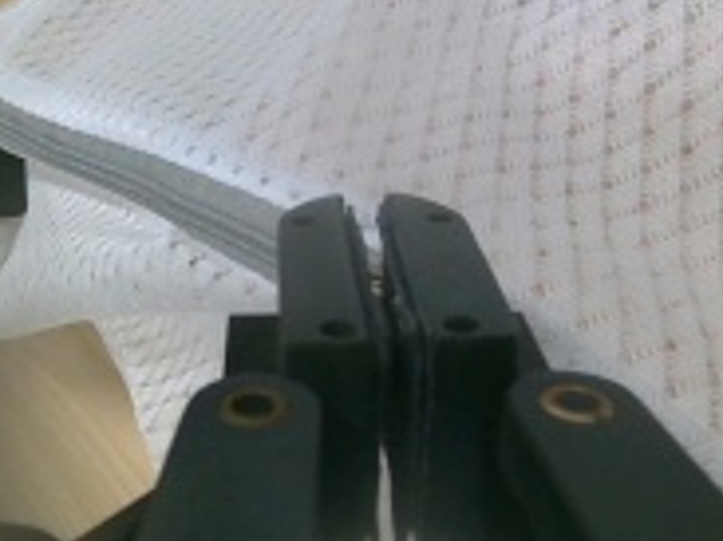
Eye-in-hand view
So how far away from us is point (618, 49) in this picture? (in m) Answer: The camera is 0.170m from point (618, 49).
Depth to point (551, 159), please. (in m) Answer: It's about 0.162m away.
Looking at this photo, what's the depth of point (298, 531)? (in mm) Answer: 57mm.
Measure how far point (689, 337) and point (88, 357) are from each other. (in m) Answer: roughly 0.211m
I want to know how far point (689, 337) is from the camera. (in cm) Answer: Its depth is about 12.2cm.
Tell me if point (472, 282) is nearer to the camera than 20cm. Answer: yep
